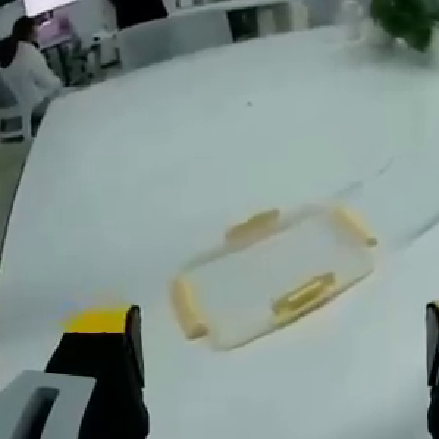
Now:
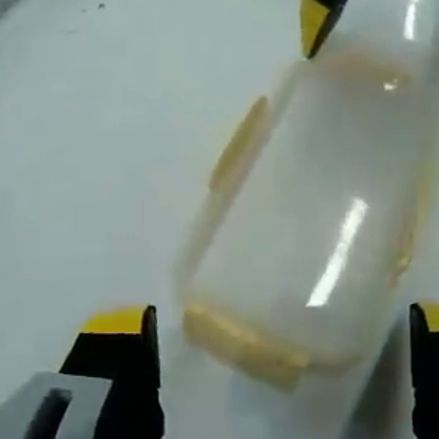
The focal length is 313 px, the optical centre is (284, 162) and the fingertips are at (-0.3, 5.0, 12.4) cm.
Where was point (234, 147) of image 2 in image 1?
[246, 226]
